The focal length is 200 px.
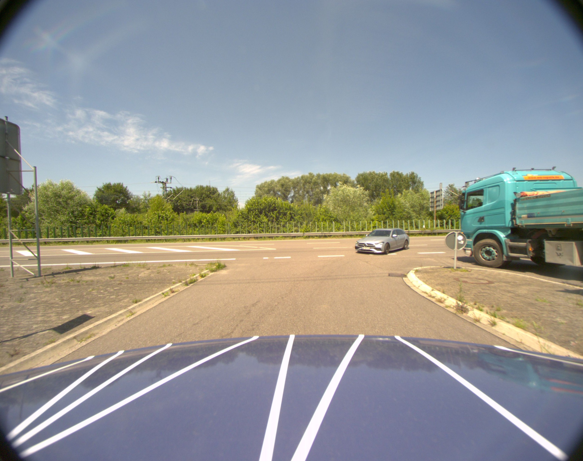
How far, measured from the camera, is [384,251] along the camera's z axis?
11794mm

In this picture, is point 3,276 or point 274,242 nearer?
point 3,276

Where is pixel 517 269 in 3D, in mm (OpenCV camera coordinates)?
(8597, 1388, 7829)

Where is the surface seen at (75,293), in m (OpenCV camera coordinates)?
(-5.77, 1.61, 5.45)

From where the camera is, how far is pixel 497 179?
720 centimetres

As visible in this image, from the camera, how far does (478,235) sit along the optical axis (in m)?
7.81

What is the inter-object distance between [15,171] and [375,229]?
28.3 metres

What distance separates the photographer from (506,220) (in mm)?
6776

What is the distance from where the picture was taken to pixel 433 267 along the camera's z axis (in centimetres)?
829

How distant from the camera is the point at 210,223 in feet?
85.7

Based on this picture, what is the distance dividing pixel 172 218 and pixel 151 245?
18.9 feet

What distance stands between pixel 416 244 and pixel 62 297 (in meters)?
20.1

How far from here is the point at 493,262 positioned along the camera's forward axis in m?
7.26

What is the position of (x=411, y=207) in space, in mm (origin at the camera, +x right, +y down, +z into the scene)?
(16518, -3505, 28467)

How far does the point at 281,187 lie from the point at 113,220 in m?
42.3

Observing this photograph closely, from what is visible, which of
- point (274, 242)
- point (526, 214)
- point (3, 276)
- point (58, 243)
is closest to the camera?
point (526, 214)

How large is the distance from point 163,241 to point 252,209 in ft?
34.3

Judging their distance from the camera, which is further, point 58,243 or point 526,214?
point 58,243

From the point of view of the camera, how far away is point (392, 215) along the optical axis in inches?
1067

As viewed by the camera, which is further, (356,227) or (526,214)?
(356,227)

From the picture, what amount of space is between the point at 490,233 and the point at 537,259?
1.47 metres

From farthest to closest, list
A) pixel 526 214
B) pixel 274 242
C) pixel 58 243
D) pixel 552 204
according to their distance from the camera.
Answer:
1. pixel 58 243
2. pixel 274 242
3. pixel 526 214
4. pixel 552 204

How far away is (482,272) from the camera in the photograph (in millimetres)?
7399
